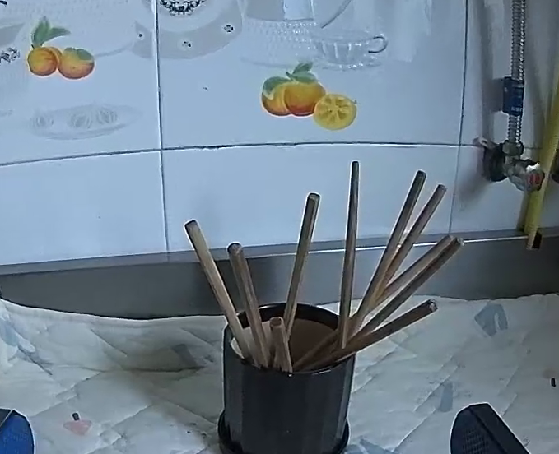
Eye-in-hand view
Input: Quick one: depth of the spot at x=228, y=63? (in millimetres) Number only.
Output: 471
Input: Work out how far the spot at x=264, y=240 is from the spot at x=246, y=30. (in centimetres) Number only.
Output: 22.1
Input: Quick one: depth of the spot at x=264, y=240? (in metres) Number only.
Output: 0.543
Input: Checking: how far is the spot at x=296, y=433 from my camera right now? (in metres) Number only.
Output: 0.360
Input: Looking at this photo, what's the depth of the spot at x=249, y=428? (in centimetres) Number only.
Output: 36.9
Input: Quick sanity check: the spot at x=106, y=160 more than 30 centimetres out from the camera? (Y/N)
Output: Y.
